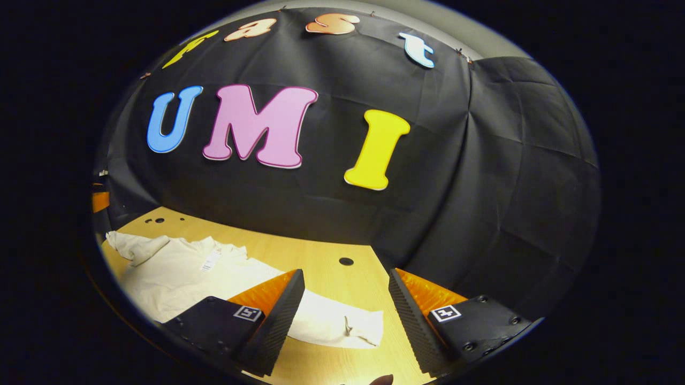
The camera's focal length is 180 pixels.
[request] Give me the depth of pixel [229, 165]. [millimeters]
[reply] It's about 484 mm away.
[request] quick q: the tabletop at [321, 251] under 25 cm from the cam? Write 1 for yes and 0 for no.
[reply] 0
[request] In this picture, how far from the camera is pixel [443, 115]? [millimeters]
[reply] Its depth is about 558 mm.
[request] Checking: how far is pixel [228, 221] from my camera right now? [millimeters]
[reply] It's 585 mm away.
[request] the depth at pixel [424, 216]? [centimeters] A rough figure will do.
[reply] Around 67 cm.
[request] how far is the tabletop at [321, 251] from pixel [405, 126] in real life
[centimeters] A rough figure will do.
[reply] About 60 cm apart.
